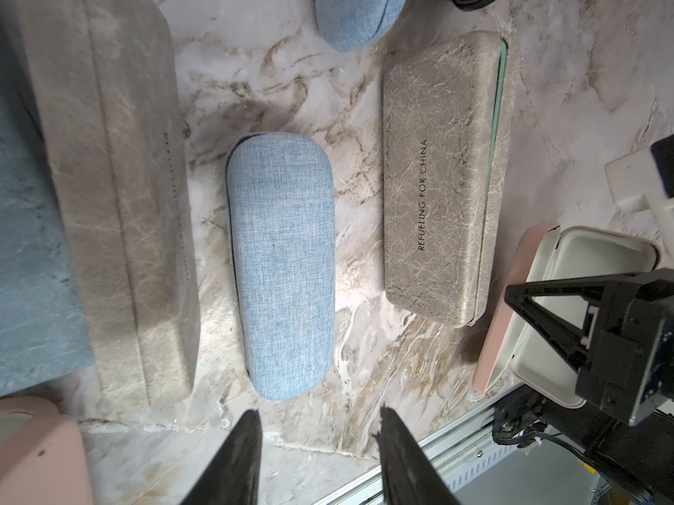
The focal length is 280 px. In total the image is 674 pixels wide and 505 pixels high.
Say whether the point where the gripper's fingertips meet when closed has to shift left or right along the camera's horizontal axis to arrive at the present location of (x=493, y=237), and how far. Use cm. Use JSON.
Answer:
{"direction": "right", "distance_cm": 10.5}

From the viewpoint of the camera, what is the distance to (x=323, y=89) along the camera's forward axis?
18.1cm

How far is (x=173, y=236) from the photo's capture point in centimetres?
11.8

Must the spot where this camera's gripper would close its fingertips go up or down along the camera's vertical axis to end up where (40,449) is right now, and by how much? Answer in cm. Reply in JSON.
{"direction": "down", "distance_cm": 3.6}

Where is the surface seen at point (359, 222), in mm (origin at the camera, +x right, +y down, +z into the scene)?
(16, -20, 217)

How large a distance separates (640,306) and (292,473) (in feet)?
0.906

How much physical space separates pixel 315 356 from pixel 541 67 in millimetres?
295

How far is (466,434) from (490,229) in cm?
30.3

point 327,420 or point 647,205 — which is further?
point 327,420

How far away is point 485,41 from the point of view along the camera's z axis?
148mm

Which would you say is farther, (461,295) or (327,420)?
(327,420)

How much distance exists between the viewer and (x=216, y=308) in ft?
0.598

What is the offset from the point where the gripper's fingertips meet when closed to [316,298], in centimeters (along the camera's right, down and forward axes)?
(-0.8, -2.7, 7.7)

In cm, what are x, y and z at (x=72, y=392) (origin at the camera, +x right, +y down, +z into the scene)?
(-15.9, 7.8, 15.8)

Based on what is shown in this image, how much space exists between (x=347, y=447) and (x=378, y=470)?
0.064m

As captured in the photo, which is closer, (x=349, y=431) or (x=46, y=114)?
(x=46, y=114)

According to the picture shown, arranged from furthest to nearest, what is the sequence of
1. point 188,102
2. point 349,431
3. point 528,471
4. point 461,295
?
point 528,471 > point 349,431 > point 461,295 > point 188,102

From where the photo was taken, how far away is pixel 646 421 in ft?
1.053

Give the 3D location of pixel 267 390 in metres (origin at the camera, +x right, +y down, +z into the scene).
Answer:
(-0.045, 0.084, 0.177)

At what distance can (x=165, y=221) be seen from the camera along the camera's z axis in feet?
0.356

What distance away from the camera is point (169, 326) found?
0.366 ft

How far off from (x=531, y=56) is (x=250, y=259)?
279mm

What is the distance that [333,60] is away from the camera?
7.05 inches

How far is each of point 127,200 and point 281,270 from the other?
0.078m

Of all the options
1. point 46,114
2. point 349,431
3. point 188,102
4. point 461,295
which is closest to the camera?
point 46,114

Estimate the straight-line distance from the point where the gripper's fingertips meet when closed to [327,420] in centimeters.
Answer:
18.3

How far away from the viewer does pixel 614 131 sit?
332 millimetres
